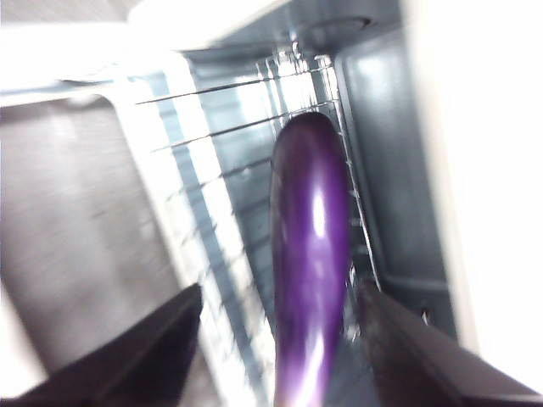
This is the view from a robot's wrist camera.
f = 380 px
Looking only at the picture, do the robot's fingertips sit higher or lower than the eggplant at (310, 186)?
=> lower
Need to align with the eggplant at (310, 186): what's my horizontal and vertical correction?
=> right: 1.5 centimetres; up: 1.2 centimetres
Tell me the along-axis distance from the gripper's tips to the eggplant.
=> 7.4 centimetres
